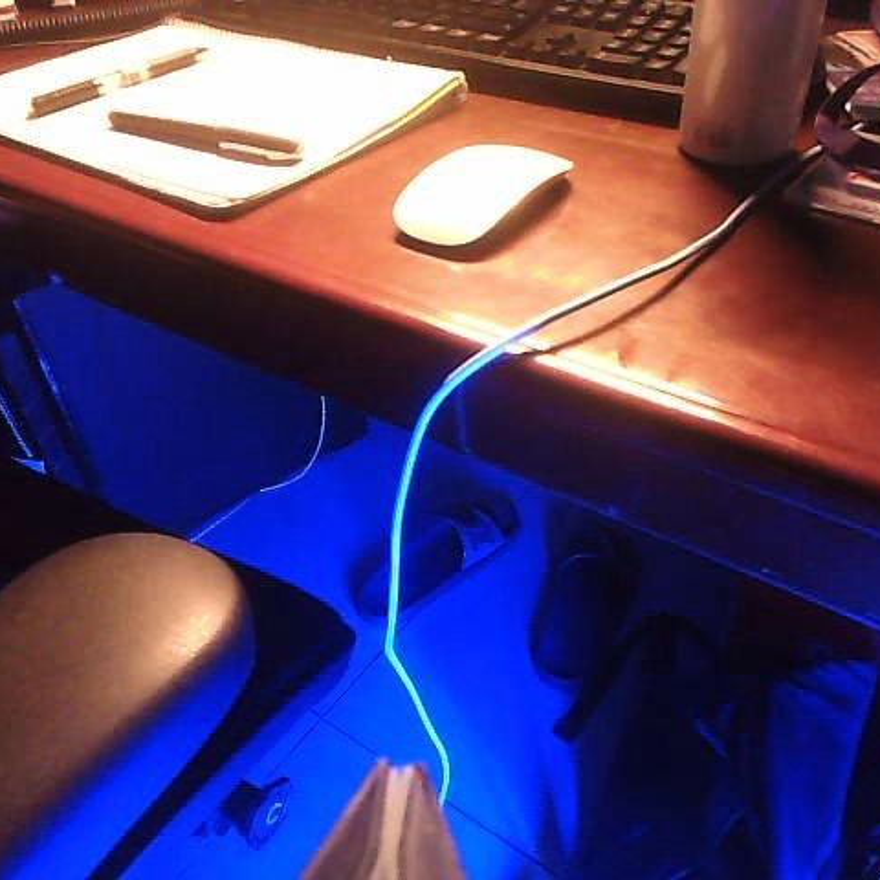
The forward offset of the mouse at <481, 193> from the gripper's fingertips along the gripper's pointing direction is 0.36 metres.
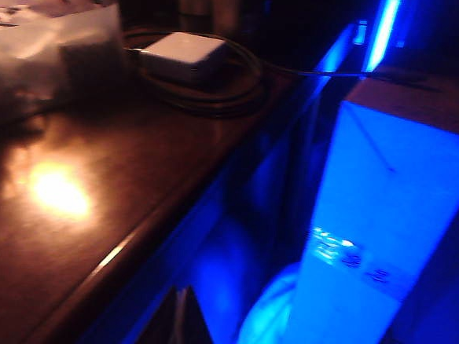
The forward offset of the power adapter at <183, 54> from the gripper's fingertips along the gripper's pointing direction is 0.34 metres.
